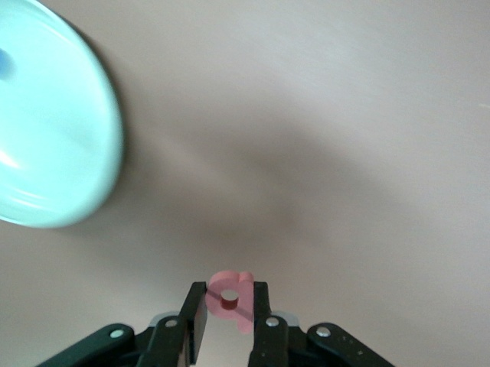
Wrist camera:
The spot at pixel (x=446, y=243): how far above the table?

It's 0.0 cm up.

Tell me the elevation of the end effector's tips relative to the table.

The drop is 11.2 cm.

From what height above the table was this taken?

It's 24.7 cm up.

